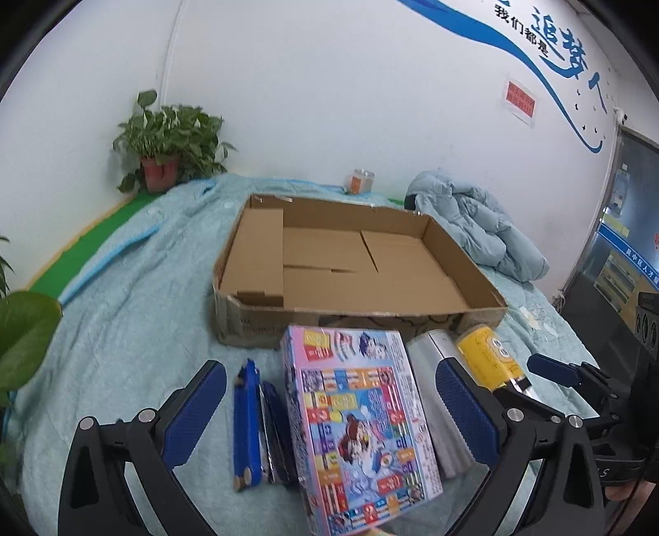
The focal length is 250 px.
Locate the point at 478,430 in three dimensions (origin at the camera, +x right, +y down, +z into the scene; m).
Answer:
(0.053, 0.051, 0.068)

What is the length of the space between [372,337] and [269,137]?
922 mm

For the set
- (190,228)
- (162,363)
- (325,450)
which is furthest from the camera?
(190,228)

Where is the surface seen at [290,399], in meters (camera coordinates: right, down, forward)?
(-0.035, 0.103, 0.214)

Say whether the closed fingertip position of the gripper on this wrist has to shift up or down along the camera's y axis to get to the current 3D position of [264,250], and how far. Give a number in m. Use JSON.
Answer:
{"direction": "up", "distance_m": 0.091}

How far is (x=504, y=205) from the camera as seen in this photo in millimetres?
1148

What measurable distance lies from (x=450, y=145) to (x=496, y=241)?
615 mm

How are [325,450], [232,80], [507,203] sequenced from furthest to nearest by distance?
[507,203] → [232,80] → [325,450]

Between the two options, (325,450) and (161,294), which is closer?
(325,450)

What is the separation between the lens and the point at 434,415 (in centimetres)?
22.2

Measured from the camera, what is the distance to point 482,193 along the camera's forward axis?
646mm

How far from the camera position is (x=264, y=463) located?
0.19 meters

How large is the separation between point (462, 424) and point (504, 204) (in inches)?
59.89

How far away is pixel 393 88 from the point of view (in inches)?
30.61

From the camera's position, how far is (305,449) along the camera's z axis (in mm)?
175

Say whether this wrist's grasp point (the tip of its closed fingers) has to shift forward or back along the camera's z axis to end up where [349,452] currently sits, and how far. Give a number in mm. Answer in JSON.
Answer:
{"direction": "forward", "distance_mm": 48}

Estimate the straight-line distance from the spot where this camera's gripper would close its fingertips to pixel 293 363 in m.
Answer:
0.10

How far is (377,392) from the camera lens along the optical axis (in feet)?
0.72

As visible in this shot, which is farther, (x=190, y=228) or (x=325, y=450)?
(x=190, y=228)

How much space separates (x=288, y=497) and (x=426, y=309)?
367 millimetres

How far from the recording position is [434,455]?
0.636 ft

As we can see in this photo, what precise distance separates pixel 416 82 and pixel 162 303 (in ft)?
3.78

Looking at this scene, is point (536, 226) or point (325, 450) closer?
point (325, 450)

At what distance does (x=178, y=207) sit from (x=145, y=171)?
0.36m

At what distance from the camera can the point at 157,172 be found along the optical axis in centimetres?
68.2

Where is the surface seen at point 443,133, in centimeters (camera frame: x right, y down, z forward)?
(51.5, -68.0, 90.6)

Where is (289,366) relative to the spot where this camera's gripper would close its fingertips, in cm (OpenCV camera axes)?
(-3.5, 3.8, 9.0)
